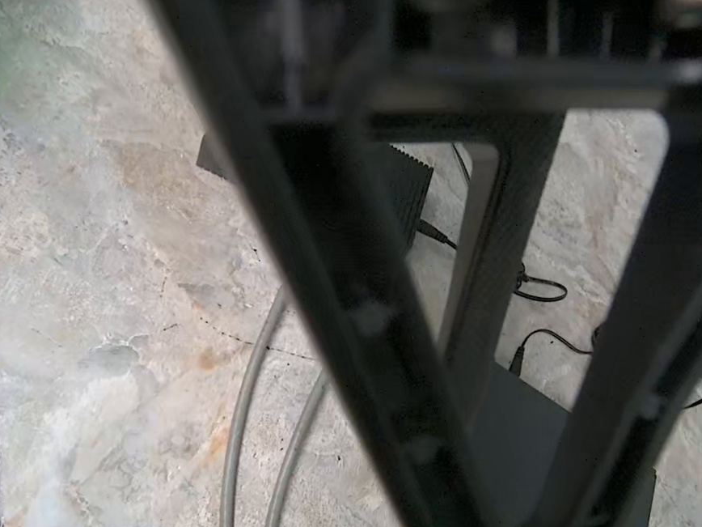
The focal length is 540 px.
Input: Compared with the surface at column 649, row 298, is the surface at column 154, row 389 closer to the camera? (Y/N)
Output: N
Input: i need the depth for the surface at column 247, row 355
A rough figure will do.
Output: 33 cm
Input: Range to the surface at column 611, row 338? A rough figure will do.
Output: 6 cm
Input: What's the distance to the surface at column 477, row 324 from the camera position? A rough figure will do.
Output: 10 cm
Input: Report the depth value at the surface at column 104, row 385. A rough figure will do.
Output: 30 cm
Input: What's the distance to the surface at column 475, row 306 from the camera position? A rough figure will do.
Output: 10 cm
